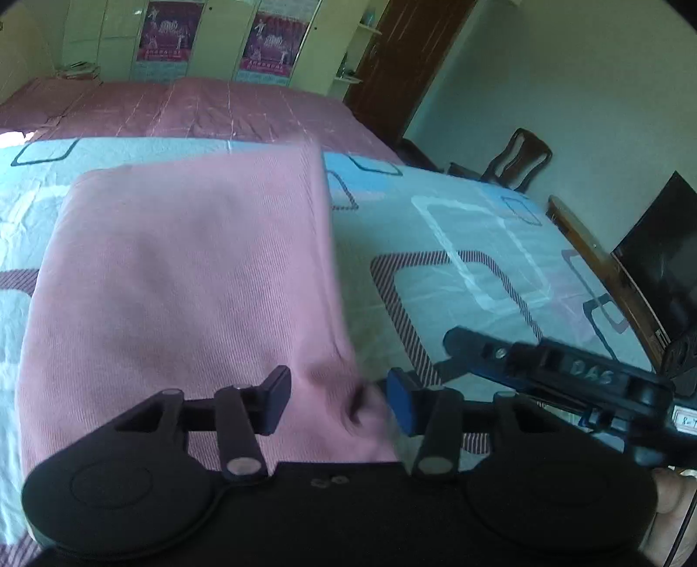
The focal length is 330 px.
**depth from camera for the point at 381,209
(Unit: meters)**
0.43 m

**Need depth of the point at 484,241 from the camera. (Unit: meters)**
0.49 m

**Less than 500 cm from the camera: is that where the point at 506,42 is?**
Yes

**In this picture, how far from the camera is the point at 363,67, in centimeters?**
244 cm

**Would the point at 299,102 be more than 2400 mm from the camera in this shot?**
No

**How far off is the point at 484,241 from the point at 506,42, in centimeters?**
296 cm

